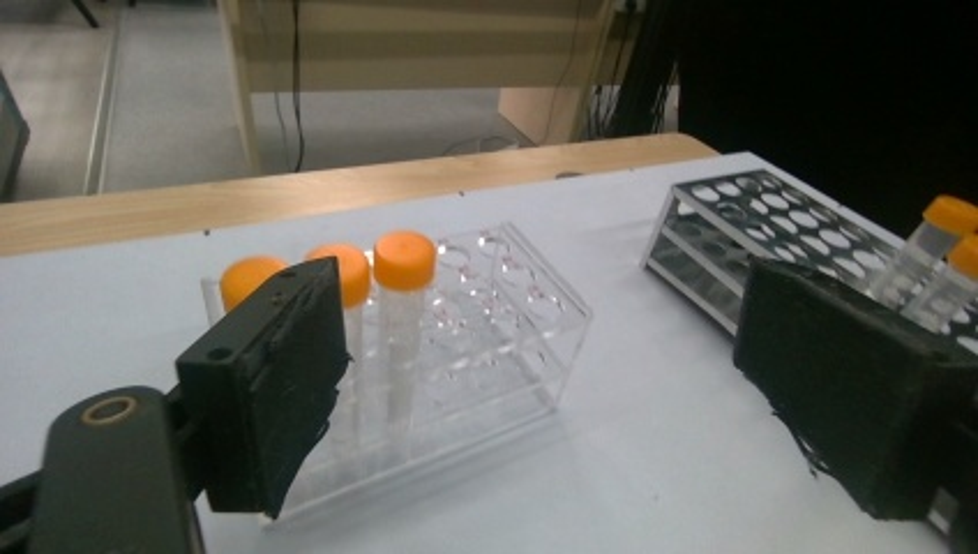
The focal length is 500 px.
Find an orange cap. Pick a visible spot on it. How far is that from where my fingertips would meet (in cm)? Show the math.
Where the fingertips would meet: at (534, 305), depth ≈ 11.2 cm
Orange cap: at (402, 248), depth ≈ 16.7 cm
Forward = object depth - fingertip depth = 16.7 - 11.2 = 5.5 cm
Right of the fingertips ≈ -3.9 cm
Down from the fingertips ≈ -1.6 cm
Straight-line distance = sqrt(forward^2 + right^2 + down^2) = sqrt(5.5^2 + (-3.9)^2 + (-1.6)^2) = 6.9 cm
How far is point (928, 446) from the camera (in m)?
0.07
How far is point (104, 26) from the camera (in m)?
2.60
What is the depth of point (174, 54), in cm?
243.8
